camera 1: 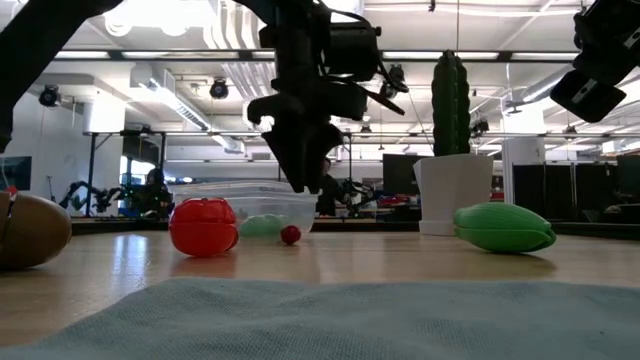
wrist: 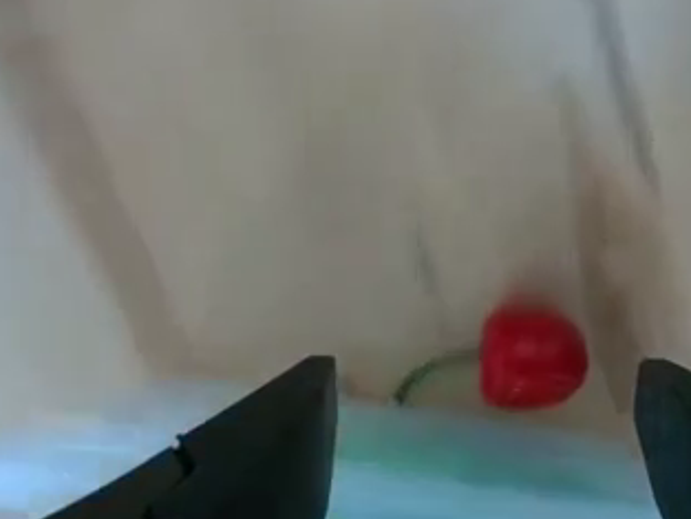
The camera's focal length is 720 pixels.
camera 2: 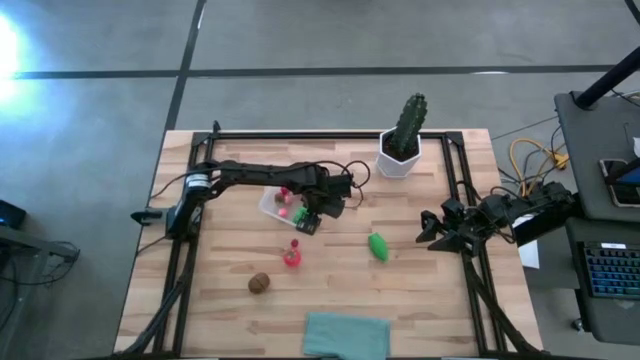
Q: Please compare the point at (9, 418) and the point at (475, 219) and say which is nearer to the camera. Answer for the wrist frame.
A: The point at (475, 219) is closest.
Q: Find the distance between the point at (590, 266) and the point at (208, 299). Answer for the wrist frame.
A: ~4.8 in
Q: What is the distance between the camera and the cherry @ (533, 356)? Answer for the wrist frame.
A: Looks like 8.1 in.
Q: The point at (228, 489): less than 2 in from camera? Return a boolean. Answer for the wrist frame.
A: false
